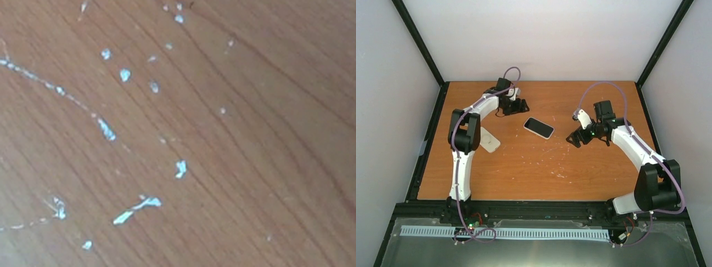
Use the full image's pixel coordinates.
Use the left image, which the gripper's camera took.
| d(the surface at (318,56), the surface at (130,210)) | 9.9 centimetres. |
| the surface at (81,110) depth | 23.0 centimetres. |
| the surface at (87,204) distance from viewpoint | 22.7 centimetres. |
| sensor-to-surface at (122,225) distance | 22.5 centimetres. |
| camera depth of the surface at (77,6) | 23.3 centimetres. |
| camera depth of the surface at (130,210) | 22.6 centimetres. |
